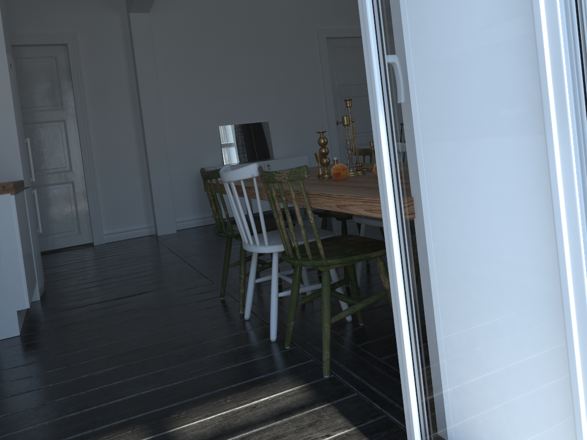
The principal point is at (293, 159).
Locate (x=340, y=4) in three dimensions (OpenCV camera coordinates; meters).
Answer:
(0.68, -2.25, 7.33)

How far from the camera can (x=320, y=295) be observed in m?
2.30

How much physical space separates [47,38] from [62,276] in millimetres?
2846

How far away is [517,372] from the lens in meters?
13.8

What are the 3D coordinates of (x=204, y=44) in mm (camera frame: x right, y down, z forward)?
(-1145, -1477, 6486)

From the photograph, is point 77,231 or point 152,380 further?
point 77,231

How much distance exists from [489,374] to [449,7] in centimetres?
1059

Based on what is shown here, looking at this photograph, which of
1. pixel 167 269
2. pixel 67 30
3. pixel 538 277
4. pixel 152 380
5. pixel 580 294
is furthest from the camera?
pixel 538 277

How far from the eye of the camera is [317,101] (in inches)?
281

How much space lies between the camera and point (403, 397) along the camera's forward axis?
132 cm

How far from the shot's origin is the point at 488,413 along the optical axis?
1324 cm

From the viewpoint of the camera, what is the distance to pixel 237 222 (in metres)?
2.56

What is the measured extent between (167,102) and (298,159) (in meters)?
1.79

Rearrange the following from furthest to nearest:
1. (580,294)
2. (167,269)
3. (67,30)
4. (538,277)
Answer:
1. (538,277)
2. (67,30)
3. (167,269)
4. (580,294)

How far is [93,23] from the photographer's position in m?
5.94

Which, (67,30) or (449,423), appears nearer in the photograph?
(67,30)

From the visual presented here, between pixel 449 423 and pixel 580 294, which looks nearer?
pixel 580 294

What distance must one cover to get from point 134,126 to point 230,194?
401 centimetres

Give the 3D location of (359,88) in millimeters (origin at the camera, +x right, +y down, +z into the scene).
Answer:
(984, -1061, 7503)

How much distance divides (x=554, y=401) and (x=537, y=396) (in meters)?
0.45

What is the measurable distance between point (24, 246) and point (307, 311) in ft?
5.93

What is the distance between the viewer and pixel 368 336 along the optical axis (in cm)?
229

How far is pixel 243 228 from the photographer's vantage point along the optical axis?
2.51 m
